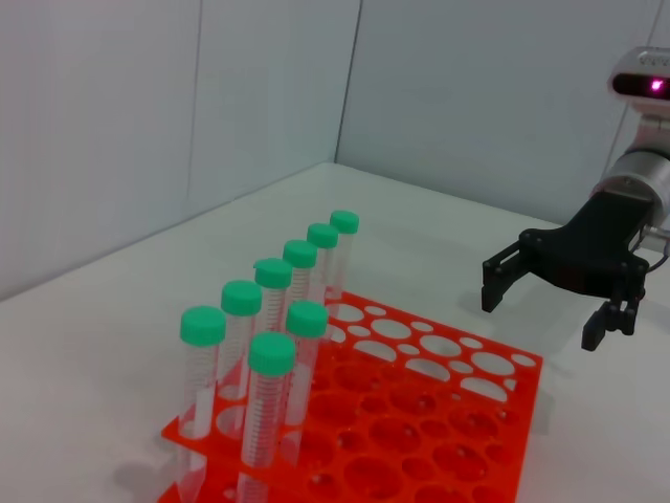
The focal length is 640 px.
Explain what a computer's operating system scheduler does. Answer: It decides which program or task gets to use the processor and when.
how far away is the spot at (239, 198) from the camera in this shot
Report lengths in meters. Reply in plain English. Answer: It's roughly 0.777 metres from the lens.
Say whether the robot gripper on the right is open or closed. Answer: Open
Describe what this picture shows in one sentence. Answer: A red rack holding several clear, green-capped tubes stands on a white surface, with a black robot gripper off to the right.
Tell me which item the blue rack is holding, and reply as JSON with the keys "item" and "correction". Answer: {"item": "clear tubes with green caps", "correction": "The rack is red, not blue."}
